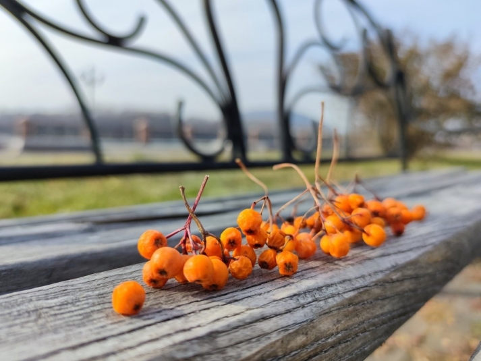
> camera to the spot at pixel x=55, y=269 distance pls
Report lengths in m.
around 0.218 m
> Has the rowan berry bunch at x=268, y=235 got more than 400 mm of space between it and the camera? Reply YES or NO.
NO
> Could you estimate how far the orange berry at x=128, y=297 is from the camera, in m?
around 0.160 m
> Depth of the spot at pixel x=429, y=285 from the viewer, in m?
around 0.238 m
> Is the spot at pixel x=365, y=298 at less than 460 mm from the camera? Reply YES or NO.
YES
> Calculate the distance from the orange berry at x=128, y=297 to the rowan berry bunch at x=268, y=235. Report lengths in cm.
around 5.8 cm
